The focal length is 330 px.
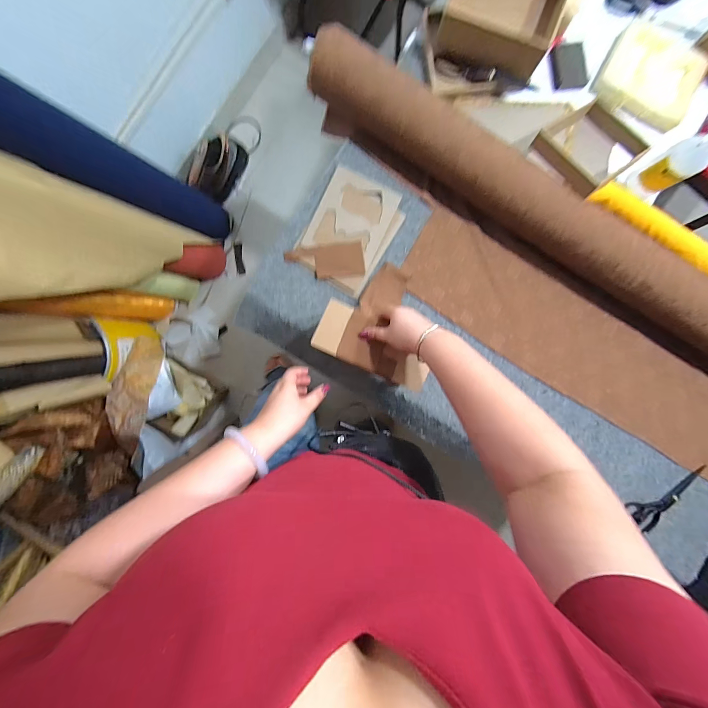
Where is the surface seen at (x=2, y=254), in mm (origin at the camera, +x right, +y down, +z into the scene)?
(-703, -198, 651)

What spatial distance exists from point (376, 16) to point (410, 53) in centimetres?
93.3

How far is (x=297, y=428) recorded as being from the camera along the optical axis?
0.477 meters

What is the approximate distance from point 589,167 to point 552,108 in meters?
0.157

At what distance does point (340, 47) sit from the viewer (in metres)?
0.617

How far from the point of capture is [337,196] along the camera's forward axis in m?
0.726

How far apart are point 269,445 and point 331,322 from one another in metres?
0.242

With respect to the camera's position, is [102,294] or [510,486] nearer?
[510,486]

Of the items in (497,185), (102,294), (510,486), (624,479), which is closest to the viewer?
(510,486)

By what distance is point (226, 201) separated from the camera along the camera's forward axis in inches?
55.05

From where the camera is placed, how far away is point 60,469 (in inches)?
37.57

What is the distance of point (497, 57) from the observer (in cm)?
69.1

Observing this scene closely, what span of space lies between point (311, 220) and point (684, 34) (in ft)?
3.340

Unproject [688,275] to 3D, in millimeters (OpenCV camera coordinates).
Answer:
(666, -157, 649)

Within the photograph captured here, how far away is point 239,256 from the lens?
1443mm

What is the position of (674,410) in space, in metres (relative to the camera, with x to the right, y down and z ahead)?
(0.772, 0.136, 0.785)

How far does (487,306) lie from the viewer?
2.539ft

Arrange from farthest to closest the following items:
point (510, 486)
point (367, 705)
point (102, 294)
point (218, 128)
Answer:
point (218, 128)
point (102, 294)
point (510, 486)
point (367, 705)

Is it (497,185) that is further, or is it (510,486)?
(497,185)

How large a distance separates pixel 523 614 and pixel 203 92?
5.168 feet

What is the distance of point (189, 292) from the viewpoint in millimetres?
1365

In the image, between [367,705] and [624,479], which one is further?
[624,479]

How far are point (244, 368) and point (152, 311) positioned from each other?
0.429 m
